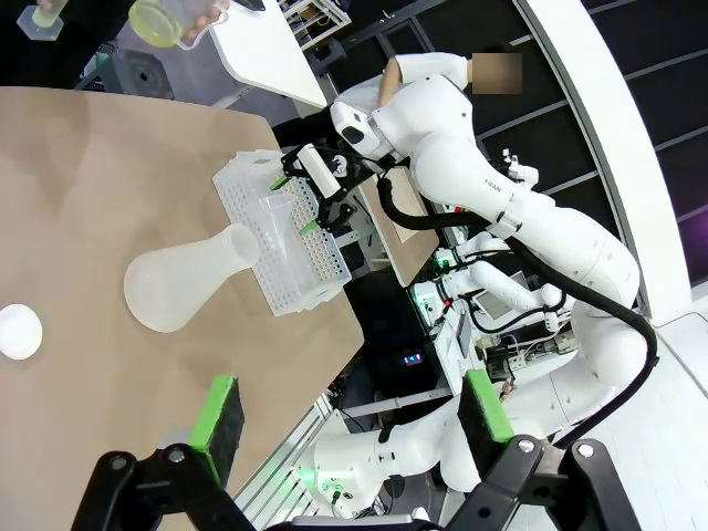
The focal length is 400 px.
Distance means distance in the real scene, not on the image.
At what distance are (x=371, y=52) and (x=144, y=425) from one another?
499.7 cm

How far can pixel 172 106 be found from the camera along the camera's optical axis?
2.007 ft

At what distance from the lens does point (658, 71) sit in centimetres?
315.3

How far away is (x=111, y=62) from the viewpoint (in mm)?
1068

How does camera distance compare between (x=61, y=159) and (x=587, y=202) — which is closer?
(x=61, y=159)

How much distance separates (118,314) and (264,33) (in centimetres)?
106.5

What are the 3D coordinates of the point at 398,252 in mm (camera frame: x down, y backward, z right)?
(-92, -1859, 215)

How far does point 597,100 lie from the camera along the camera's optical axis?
3.542 meters

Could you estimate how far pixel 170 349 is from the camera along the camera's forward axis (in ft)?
1.507

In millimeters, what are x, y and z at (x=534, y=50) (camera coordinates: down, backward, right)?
(-2607, -3847, 2136)

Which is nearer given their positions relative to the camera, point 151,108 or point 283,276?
point 151,108

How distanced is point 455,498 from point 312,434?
2885 mm

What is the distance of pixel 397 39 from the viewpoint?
4.296 meters

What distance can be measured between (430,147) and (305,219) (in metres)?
0.392

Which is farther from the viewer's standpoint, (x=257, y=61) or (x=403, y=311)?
(x=403, y=311)

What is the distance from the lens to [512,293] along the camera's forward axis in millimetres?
1658

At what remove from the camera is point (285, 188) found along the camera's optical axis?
831 millimetres
